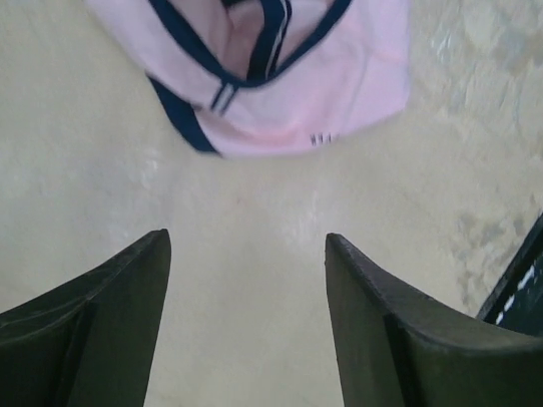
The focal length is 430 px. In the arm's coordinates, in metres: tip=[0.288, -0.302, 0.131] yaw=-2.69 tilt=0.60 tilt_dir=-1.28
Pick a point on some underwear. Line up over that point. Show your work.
Underwear: at (254, 11)
Going straight down, the gripper lands at: (233, 160)
Error right in the picture ≈ 0.010 m
Error up in the picture ≈ 0.082 m
Picture right, in the arm's axes = (cos(yaw), sin(yaw)) = (cos(-2.69), sin(-2.69)) = (-0.900, -0.436)
Picture up, in the arm's axes = (-sin(yaw), cos(yaw)) = (0.436, -0.900)
Move = error right * picture right + error up * picture up = 0.010 * (-0.900, -0.436) + 0.082 * (0.436, -0.900) = (0.027, -0.078) m
Target = tip + move = (0.288, -0.302) + (0.027, -0.078) = (0.315, -0.380) m
Length of the move = sqrt(0.027^2 + (-0.078)^2) = 0.083 m
Lined up to begin with (within 0.02 m)? 0.083 >= 0.02, so no
